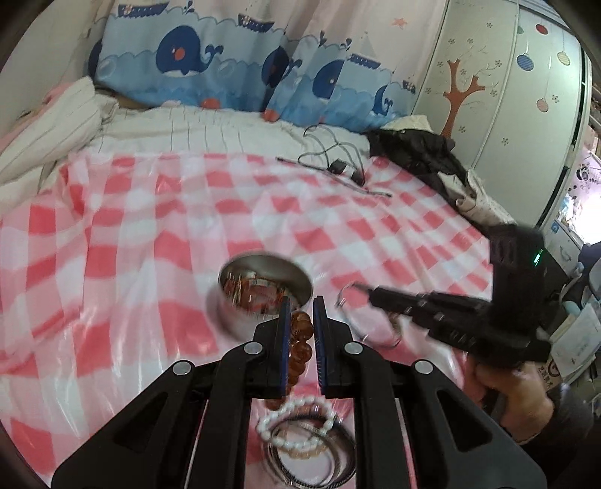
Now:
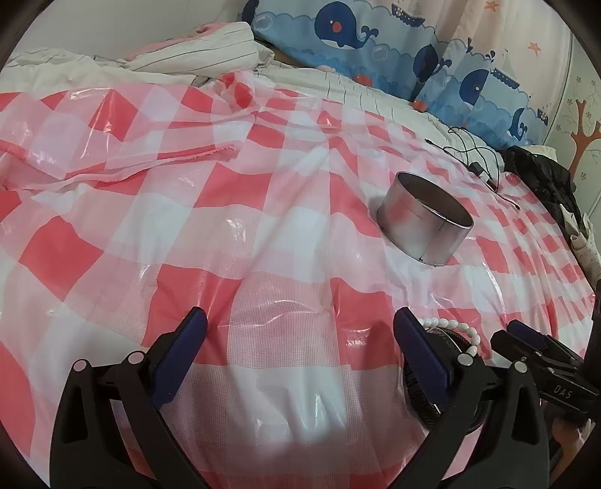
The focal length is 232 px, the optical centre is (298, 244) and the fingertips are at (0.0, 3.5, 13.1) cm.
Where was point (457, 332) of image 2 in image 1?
[303, 412]
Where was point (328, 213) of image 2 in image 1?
[164, 356]
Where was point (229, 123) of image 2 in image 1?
[67, 265]
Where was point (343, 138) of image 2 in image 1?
[178, 210]
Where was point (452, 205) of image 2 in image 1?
[288, 270]
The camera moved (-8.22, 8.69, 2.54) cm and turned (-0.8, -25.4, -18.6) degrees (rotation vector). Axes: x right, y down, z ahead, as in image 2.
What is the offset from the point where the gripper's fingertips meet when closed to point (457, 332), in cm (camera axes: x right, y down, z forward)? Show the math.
Match in image 1: (303, 412)
Lens distortion: too large to triangulate
Estimated depth ≈ 13.6 cm
Right of the camera ≈ 12.0 cm
Down from the camera ≈ 6.6 cm
From the fingertips = (right, down, depth) - fingertips = (12.0, 6.6, 13.6) - (0.0, 3.5, 13.1) = (12.0, 3.1, 0.5) cm
If I closed now, would that point be between the fingertips? no
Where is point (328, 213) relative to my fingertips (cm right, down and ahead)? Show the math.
Match in image 1: (164, 356)
Lens distortion: too large to triangulate
Estimated depth ≈ 17.2 cm
Right of the camera = (x - centre x) * depth / focal length = (328 - 298) * 17.2 / 232 = 2.2 cm
Down from the camera = (y - centre y) * depth / focal length = (213 - 244) * 17.2 / 232 = -2.3 cm
From the fingertips = (right, down, depth) - fingertips = (2.2, -2.3, 17.2) - (0.0, 3.5, 13.1) = (2.2, -5.8, 4.1) cm
If I closed now, would that point be between the fingertips? no
